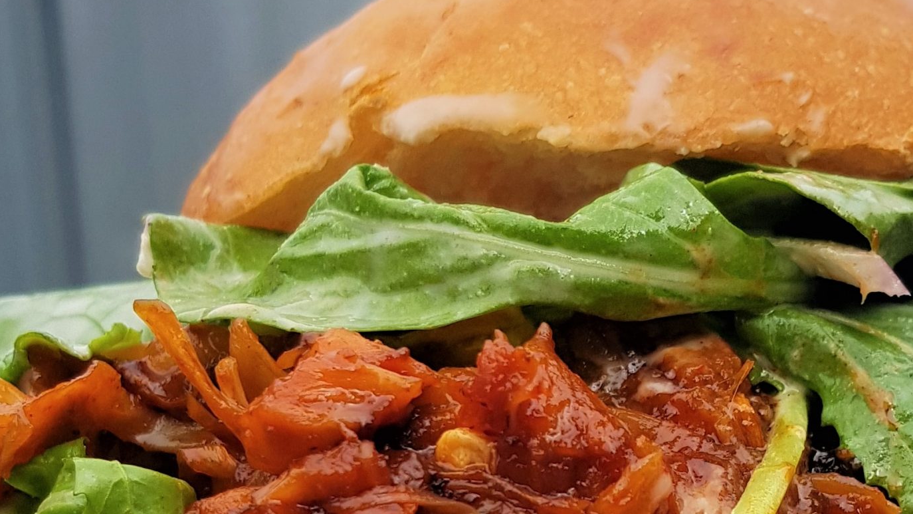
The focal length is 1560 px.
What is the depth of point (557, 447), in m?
0.155
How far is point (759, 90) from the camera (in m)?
0.178
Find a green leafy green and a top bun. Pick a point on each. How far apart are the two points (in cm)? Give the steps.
Green leafy green: at (476, 259), depth: about 17.1 cm
Top bun: at (632, 74), depth: about 17.9 cm
Offset in the image plane: about 2.8 cm
Depth offset = 17.9 - 17.1 = 0.8 cm
Straight-line distance = sqrt(offset in the image plane^2 + depth offset^2) = sqrt(2.8^2 + 0.8^2) = 2.9 cm
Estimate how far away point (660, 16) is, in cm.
18.4
